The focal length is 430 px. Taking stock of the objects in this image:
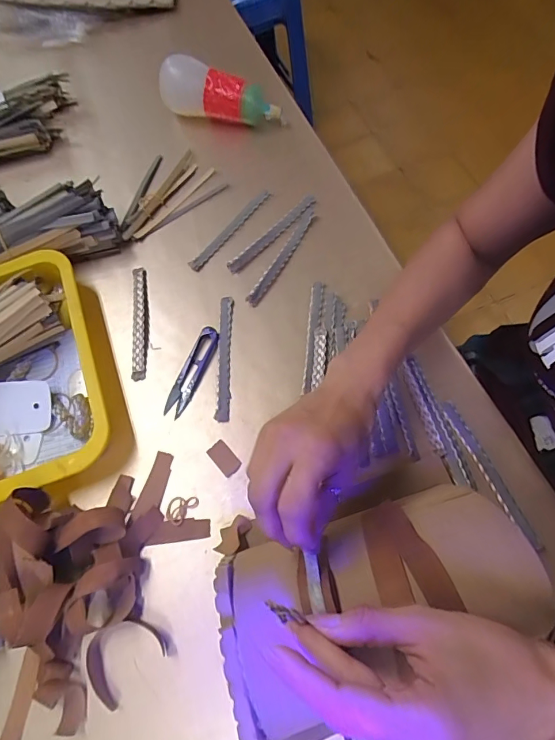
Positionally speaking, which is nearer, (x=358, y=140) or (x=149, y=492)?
(x=149, y=492)

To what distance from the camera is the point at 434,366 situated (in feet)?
1.40

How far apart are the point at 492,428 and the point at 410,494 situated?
10.6 cm

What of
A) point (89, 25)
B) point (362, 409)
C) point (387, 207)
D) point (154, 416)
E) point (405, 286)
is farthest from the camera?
point (387, 207)

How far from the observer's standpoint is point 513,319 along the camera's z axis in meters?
0.79

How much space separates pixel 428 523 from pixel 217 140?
52.5 cm

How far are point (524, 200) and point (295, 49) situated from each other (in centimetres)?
127.5

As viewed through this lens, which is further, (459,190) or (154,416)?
(459,190)

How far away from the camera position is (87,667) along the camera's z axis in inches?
13.41

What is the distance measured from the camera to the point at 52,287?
494 mm

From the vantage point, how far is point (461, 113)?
5.455 ft

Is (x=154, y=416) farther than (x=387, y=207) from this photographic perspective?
No

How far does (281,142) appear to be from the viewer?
0.57 metres

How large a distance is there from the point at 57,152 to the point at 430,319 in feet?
1.80

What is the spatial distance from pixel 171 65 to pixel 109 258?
0.26 metres

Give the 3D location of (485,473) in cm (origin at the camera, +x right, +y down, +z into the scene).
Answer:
(18.7, 9.4, 38.8)

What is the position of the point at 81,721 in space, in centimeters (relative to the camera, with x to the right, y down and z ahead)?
(-15.2, 27.3, 33.4)

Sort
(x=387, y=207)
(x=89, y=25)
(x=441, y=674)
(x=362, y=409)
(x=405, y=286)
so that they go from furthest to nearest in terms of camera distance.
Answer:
(x=387, y=207) → (x=89, y=25) → (x=405, y=286) → (x=362, y=409) → (x=441, y=674)

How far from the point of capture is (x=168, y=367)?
0.45 metres

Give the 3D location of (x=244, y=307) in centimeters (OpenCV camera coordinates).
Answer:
(-3.6, -6.8, 47.1)

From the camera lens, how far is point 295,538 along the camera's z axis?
0.26 meters

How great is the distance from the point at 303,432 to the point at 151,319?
27.9 cm

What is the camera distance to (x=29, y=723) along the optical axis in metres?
0.34
